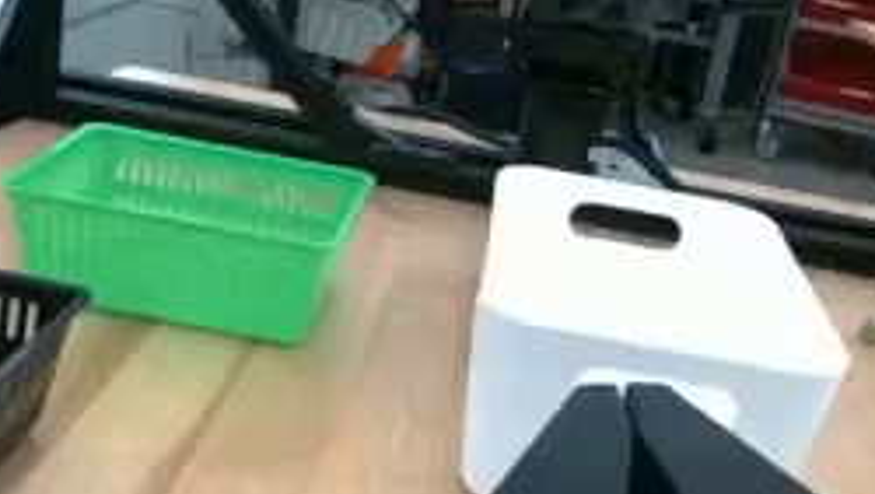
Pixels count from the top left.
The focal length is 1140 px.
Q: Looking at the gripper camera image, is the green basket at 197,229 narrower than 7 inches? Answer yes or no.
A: yes
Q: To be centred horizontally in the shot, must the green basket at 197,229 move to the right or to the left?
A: right
